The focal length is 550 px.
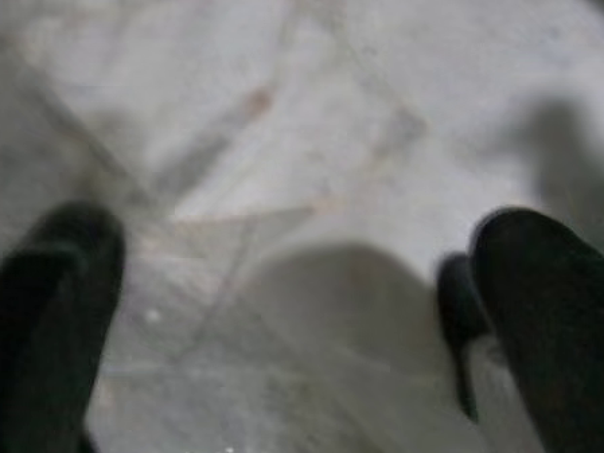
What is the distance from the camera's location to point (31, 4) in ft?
2.497

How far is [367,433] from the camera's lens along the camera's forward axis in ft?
2.235

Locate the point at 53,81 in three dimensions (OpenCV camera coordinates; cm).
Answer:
(-35.2, -20.5, 74.3)

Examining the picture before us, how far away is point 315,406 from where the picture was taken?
0.688 m

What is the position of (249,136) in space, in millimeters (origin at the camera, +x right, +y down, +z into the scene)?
(-67, -114, 686)

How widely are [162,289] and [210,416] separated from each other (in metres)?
0.172

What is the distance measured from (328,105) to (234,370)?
352mm

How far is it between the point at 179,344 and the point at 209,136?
27.1 cm

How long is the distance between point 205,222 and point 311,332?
19.2 centimetres

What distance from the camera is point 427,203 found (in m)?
0.661

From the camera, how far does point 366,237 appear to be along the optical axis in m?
0.671

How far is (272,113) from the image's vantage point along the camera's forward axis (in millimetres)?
681

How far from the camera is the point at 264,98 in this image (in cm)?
68.2

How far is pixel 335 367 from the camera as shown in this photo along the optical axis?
2.238 feet

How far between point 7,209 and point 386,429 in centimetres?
59.2

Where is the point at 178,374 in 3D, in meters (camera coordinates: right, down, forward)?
(-0.160, 0.191, 0.711)

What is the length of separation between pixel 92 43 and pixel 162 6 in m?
0.115

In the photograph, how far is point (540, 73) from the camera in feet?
2.102
